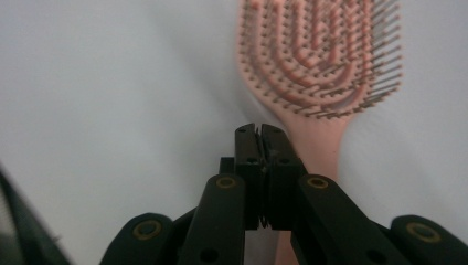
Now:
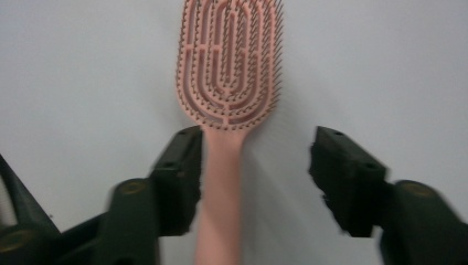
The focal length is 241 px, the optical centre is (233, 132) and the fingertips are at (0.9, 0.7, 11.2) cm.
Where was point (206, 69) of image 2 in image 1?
[284, 28]
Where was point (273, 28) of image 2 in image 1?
out of view
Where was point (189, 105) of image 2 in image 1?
[260, 81]
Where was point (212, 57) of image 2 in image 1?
[291, 14]
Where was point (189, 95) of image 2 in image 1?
[259, 67]
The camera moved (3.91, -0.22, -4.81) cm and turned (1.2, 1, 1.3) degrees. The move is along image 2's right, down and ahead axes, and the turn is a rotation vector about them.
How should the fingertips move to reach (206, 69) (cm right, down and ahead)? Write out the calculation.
In image 1: (284, 28)
Lens distortion: small
With the camera's turn undone = (284, 28) rotated by (-1.2, -1, -1.3) degrees = (277, 33)
Disparity in x = 277 - 206 = 71 px
Pixels from centre = 277 - 233 = 44 px
Depth = (focal length · move right - pixels from centre · move ahead) / disparity = (241 · 3.91 - 44 · (-4.81)) / 71 = (942.31 - (-211.64)) / 71 = 1153.95 / 71 = 16.3 cm
Right of the camera = (x - centre x) · depth / focal length = (206 - 233) · 16.3 / 241 = -1.8 cm
Down from the camera = (y - centre y) · depth / focal length = (69 - 132) · 16.3 / 241 = -4.3 cm
From the fingertips = (right, down, depth) - fingertips = (-1.8, -4.3, 16.3) - (0.9, 0.7, 11.2) = (-2.7, -5.0, 5.1) cm
If I closed now, would that point be between the fingertips? no
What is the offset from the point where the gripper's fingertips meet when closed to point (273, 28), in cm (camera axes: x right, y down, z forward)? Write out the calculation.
In image 1: out of view, so can't triangulate
Estimated depth ≈ 17.9 cm
Right of the camera = (x - centre x) · depth / focal length = (273 - 233) · 17.9 / 241 = 3.0 cm
Down from the camera = (y - centre y) · depth / focal length = (28 - 132) · 17.9 / 241 = -7.7 cm
From the fingertips = (right, down, depth) - fingertips = (3.0, -7.7, 17.9) - (0.9, 0.7, 11.2) = (2.1, -8.4, 6.7) cm
If I closed now, would that point be between the fingertips? no
